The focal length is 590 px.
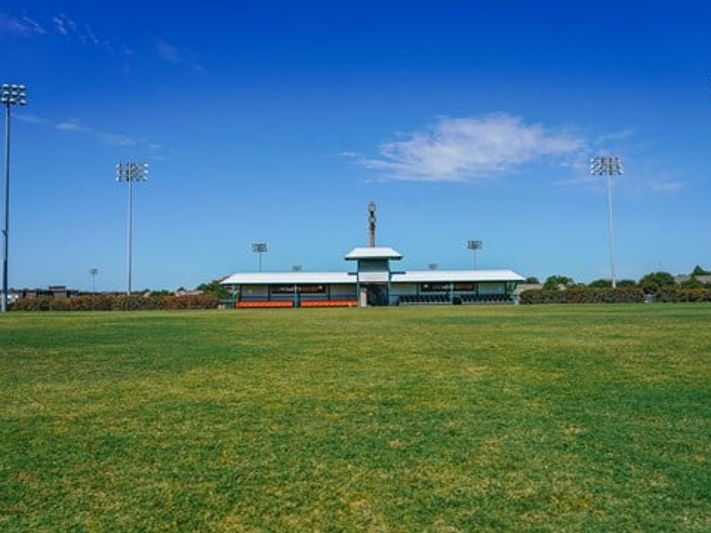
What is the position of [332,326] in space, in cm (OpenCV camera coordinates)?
(-77, 203, 2008)

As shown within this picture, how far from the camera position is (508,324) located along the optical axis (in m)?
19.5

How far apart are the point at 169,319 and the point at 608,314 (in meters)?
19.9

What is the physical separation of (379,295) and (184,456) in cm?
5776

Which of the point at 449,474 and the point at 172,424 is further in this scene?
the point at 172,424

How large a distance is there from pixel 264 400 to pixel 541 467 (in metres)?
3.17

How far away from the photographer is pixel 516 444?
4403 mm

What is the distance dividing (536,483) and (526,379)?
3908 mm

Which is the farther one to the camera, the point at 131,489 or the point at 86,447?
the point at 86,447

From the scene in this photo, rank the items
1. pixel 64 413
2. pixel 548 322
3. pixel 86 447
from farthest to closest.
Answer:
pixel 548 322 → pixel 64 413 → pixel 86 447

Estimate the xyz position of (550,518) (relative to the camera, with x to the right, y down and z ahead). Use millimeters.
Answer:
(1021, 1323, 3089)

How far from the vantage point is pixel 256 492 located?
3514 millimetres

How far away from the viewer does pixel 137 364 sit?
30.9ft

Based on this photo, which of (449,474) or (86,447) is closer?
(449,474)

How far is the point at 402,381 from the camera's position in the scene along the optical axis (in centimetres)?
739

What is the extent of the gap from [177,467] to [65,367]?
6.01m

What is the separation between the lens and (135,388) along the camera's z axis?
710 centimetres

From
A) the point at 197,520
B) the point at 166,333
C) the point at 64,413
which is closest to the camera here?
the point at 197,520

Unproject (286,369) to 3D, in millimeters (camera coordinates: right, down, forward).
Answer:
(-990, 1486, 8587)

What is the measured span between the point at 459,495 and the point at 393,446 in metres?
1.05

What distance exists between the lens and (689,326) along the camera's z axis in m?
16.2

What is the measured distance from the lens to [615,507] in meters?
3.22

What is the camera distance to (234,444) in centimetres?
450
